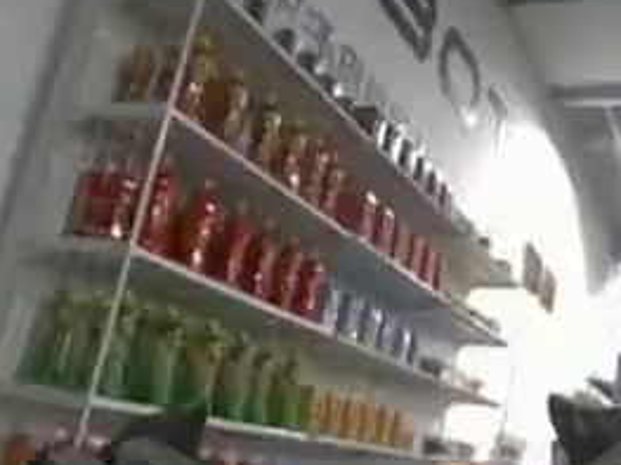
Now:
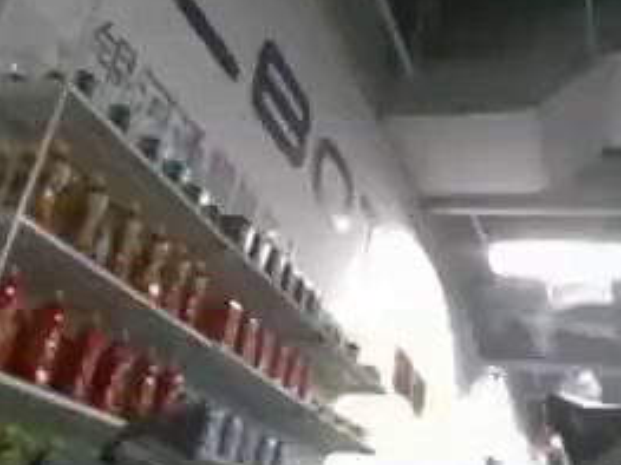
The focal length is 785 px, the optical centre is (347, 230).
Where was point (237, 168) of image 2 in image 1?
[365, 62]
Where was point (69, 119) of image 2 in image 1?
[210, 12]
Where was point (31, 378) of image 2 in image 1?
[189, 265]
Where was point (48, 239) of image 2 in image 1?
[197, 131]
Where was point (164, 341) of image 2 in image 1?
[306, 231]
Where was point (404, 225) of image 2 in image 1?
[533, 117]
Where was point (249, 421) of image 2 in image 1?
[387, 311]
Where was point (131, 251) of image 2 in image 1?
[271, 143]
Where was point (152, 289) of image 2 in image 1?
[292, 180]
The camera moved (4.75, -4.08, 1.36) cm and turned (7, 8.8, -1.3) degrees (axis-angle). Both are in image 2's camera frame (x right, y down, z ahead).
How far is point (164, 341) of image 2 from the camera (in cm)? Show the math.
Same point in image 1: (306, 231)
Lens distortion: small
Without the rotation = (306, 231) rotated by (-7, -8.8, 1.3) degrees = (181, 326)
Shift in x = 181 - 164 = 17 px
Pixels from centre = 181 - 347 = -166 px
Depth = (focal length * move right - pixels from centre * move ahead) / shift = (785 * 4.75 - (-166) * 1.36) / 17 = (3728.75 - (-225.76)) / 17 = 3954.51 / 17 = 232.6 cm
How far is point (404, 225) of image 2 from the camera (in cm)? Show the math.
Same point in image 1: (533, 117)
Lens distortion: small
Without the rotation = (533, 117) rotated by (-7, -8.8, 1.3) degrees = (409, 218)
Shift in y = 218 - 225 = -7 px, too small to triangulate
Depth: about 546.5 cm
